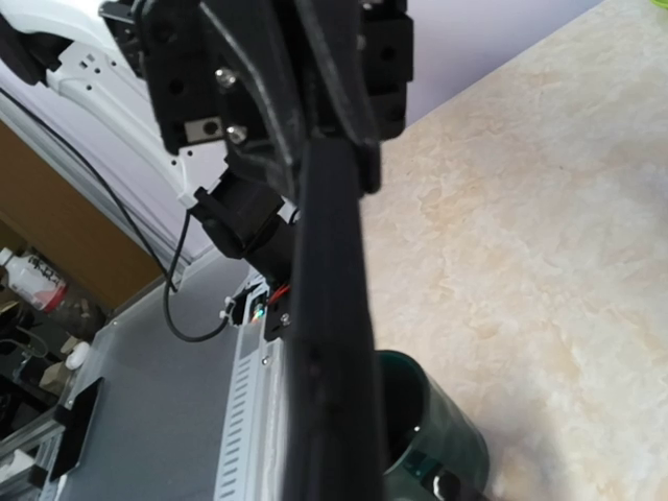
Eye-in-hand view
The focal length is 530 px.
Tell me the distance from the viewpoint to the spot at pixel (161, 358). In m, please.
Roughly 0.694 m.
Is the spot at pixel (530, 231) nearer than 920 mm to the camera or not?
Yes.
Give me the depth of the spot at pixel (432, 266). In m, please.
Roughly 0.469 m.
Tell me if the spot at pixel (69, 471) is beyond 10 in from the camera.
Yes.
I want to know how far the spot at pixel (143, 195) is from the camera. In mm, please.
Roughly 799 mm.
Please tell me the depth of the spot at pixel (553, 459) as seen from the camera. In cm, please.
Roughly 27.8 cm.
